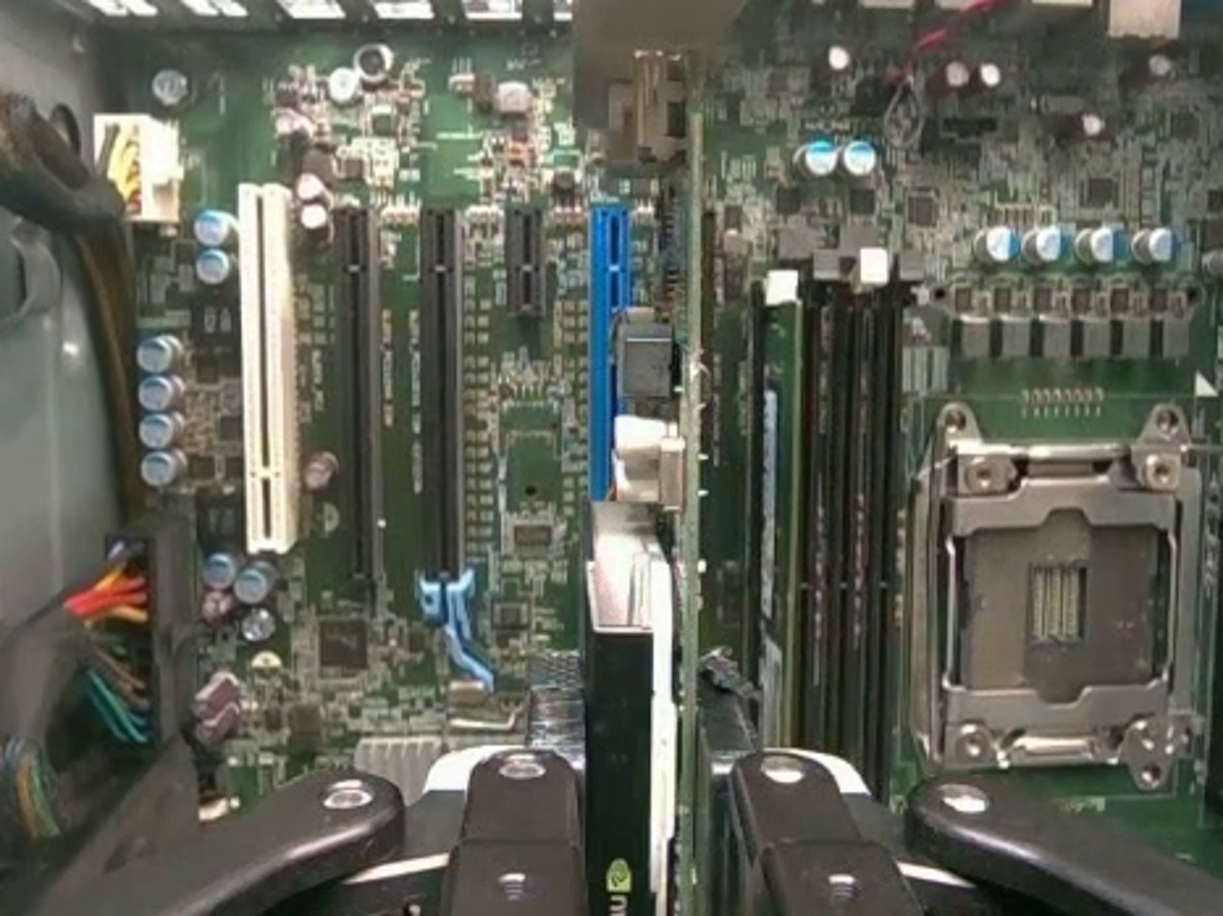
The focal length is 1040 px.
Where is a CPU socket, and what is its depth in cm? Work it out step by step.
Pixel: (1051, 597)
Edge pixels: (1048, 764), (1058, 444)
Span in pixels = √((1058 - 1048)² + (764 - 444)²) = 320 px
Physical span ≈ 8.3 cm
Distance = focal length × physical span / span in pixels = 1040 × 8.3 / 320 = 27.0 cm
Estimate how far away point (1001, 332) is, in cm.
25.5
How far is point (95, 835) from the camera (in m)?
0.189
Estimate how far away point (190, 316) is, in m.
0.250
